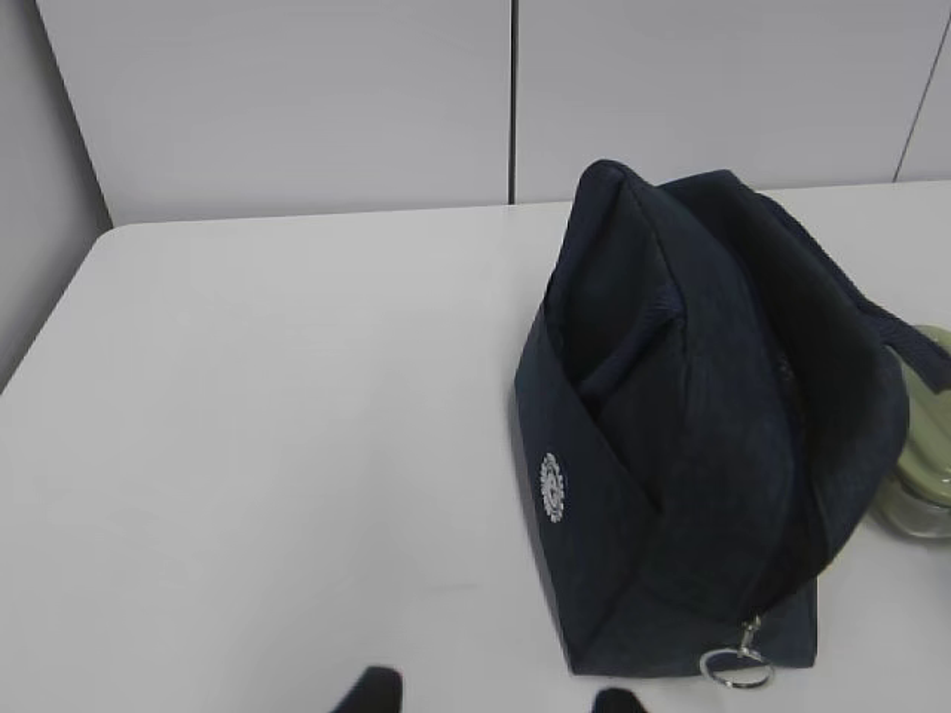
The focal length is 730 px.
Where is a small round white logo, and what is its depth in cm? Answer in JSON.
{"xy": [553, 484], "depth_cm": 34.4}
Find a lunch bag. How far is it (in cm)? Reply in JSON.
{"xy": [699, 431], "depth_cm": 25.1}
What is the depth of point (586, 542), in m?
0.308
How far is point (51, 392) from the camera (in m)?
0.452
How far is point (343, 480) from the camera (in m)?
0.405
